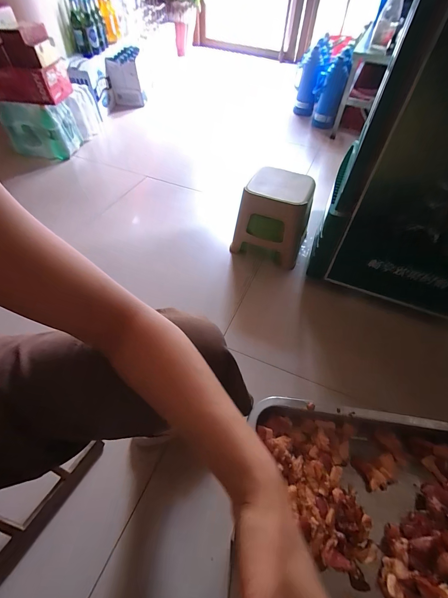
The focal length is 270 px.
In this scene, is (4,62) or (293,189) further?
(4,62)

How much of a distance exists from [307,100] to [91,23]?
163.2cm

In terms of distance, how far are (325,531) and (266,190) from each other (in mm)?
949

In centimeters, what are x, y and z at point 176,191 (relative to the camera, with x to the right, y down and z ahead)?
(-26.8, -62.5, 163.3)

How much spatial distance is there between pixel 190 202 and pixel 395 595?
1.648m

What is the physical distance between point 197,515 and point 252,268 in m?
0.871

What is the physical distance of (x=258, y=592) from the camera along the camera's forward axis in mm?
158

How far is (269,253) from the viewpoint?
3.651 ft

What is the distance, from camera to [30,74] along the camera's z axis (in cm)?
147.8

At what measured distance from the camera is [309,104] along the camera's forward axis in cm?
211.4

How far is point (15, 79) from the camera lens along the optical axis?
58.96 inches

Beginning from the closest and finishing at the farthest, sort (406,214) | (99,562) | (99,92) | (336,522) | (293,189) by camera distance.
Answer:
(336,522) < (99,562) < (406,214) < (293,189) < (99,92)

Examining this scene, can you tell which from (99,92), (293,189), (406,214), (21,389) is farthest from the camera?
(99,92)

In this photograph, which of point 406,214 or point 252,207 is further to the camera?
point 252,207

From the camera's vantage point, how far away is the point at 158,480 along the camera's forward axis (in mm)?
713

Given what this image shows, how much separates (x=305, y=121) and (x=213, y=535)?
250.1 centimetres

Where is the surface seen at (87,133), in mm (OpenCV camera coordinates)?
(-885, -1079, 1852)

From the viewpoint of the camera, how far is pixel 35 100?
5.143 feet

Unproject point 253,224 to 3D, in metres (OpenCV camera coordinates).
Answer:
(0.120, -0.291, 1.075)

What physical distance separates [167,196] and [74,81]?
1.062 m

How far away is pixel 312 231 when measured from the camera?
4.270 feet

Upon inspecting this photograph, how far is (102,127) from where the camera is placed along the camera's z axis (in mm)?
2164
